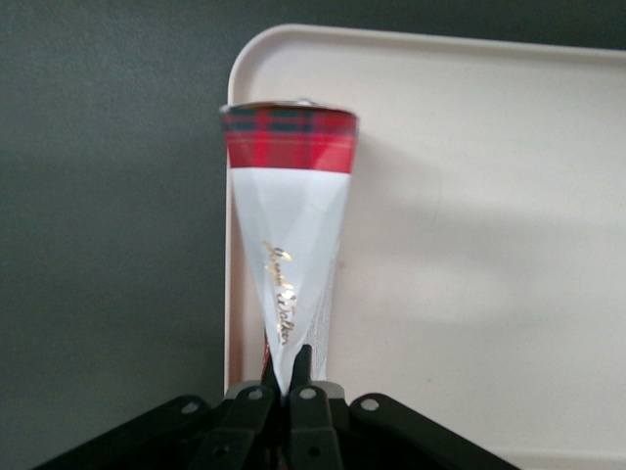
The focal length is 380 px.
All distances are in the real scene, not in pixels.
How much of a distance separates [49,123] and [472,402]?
0.314 metres

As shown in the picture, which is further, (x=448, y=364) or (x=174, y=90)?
(x=448, y=364)

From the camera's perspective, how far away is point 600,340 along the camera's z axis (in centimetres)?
24.7

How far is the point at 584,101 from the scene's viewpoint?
21.3 cm

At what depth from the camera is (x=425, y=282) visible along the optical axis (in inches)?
9.31

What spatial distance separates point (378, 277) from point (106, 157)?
6.90 inches

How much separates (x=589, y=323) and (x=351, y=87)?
0.697ft

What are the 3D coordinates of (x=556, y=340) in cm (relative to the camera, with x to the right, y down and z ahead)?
(15.7, 6.5, 24.7)

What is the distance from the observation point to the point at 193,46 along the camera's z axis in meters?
0.205

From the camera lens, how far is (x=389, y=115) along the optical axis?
0.700 ft

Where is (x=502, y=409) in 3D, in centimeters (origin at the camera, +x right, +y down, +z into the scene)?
(12.7, 11.6, 25.8)

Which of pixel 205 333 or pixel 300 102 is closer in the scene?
pixel 300 102

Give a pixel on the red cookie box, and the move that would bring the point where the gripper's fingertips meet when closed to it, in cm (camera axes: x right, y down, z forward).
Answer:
[290, 226], offset (0.3, -5.7, -3.4)

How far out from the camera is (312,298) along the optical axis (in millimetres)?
130

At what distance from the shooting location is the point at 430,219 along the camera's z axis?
0.747ft

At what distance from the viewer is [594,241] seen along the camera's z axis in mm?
232

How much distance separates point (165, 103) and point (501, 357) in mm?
260

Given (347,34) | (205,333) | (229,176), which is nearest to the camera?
(347,34)
